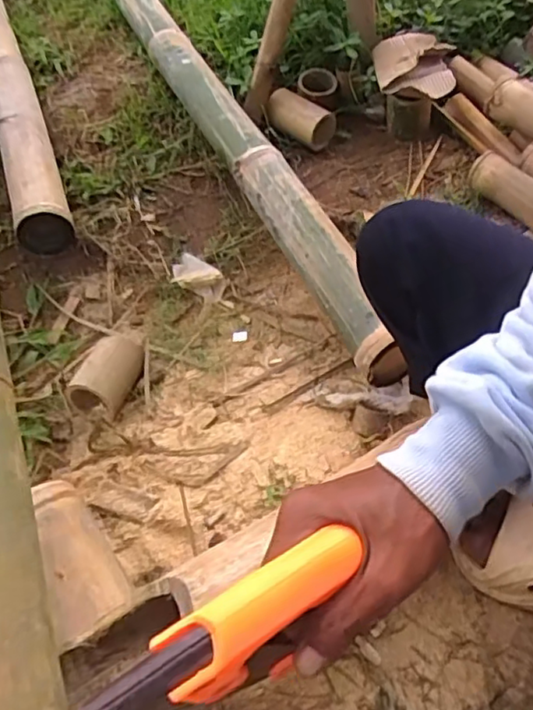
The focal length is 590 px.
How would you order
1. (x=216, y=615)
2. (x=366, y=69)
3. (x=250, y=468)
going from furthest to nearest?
1. (x=366, y=69)
2. (x=250, y=468)
3. (x=216, y=615)

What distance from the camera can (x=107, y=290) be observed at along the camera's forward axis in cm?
95.7

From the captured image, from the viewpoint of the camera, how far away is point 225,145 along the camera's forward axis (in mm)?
899

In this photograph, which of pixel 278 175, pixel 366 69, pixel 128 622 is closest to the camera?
pixel 128 622

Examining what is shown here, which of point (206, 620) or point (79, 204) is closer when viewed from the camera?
point (206, 620)

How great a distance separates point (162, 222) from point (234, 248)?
0.157 m

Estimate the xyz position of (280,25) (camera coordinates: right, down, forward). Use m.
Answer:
(0.020, -0.560, 0.934)

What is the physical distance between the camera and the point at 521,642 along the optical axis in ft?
1.953

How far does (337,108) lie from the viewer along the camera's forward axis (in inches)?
41.74

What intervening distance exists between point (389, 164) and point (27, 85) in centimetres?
70.4

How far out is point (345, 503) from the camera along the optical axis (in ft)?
1.053

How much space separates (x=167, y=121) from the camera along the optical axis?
3.590 ft

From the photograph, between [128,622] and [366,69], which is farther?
[366,69]

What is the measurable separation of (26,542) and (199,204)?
2.197 feet

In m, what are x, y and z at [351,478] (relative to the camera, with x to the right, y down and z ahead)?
(0.049, 0.067, 0.339)

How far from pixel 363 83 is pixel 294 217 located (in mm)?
409

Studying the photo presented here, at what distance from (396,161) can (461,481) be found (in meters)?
0.826

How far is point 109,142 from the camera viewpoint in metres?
1.086

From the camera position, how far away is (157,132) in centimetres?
109.4

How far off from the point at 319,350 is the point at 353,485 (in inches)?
19.50

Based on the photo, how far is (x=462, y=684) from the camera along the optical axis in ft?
1.909

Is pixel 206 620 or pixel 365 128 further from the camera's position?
pixel 365 128

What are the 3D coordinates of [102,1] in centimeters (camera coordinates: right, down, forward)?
(-36.4, -78.3, 125.6)
